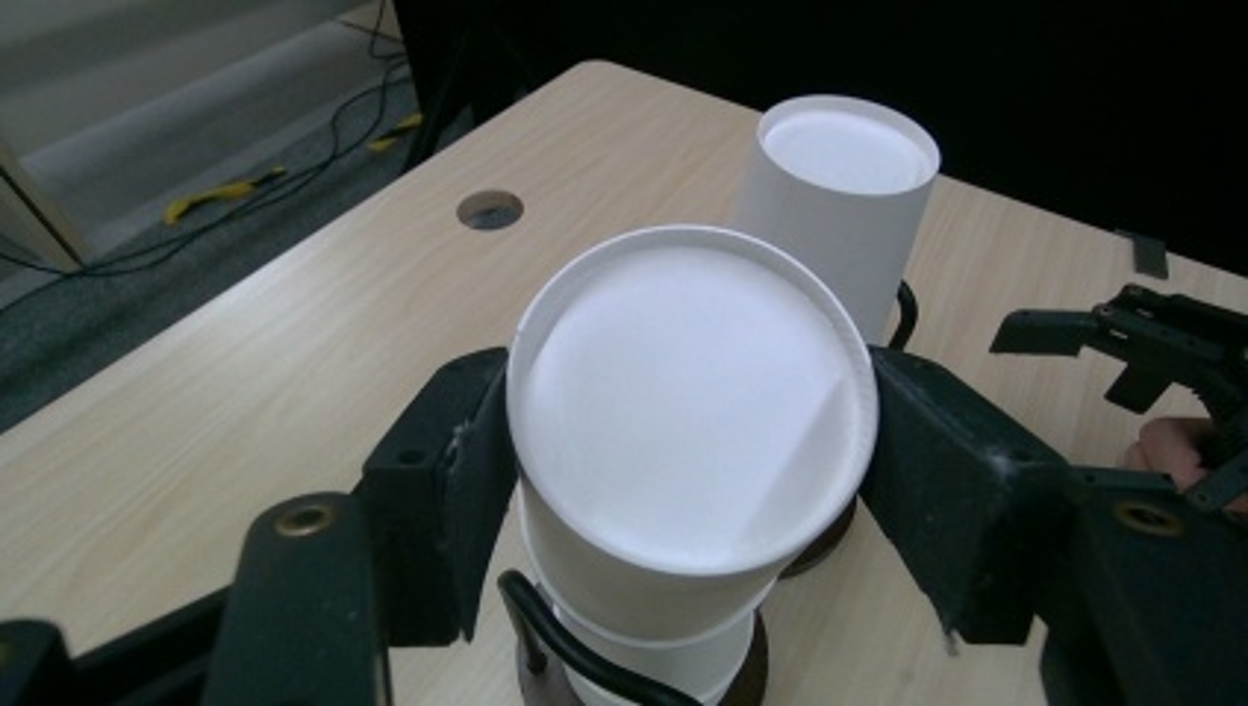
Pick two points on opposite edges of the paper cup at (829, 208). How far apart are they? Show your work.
True size: about 5.3 cm
Edge pixels: (744, 180), (914, 237)
Size in pixels = sqrt((914 - 744)^2 + (237 - 180)^2) = 179 px
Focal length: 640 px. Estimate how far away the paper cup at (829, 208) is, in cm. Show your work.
Depth = focal length * true size / size in pixels = 640 * 5.3 / 179 = 18.9 cm
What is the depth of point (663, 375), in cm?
9.2
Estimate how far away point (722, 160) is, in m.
0.528
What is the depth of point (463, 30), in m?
1.300
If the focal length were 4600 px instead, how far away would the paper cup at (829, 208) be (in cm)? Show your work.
Depth = focal length * true size / size in pixels = 4600 * 5.3 / 179 = 136.2 cm
